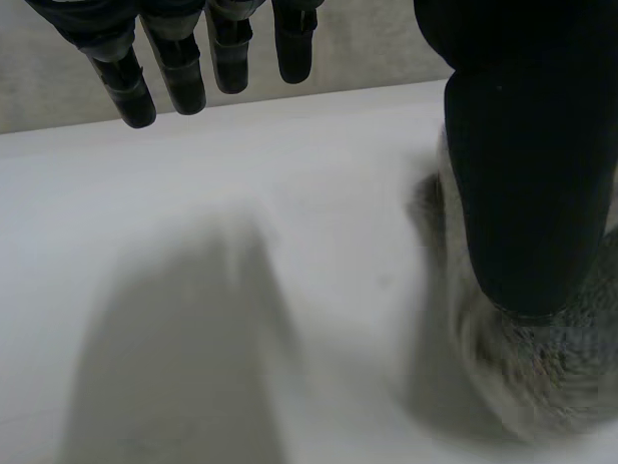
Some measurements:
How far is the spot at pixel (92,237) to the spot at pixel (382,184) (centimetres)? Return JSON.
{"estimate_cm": 27.5}
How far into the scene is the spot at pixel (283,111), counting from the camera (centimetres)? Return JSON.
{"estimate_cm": 59.3}
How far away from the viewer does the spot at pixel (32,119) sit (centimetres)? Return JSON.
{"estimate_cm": 56.3}
